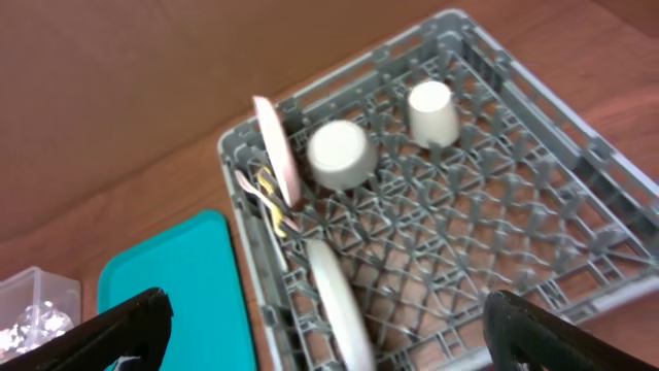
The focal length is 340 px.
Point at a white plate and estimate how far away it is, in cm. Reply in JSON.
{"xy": [342, 309], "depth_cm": 32.3}
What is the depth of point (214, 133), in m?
0.777
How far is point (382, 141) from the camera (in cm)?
59.8
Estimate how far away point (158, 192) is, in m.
0.756
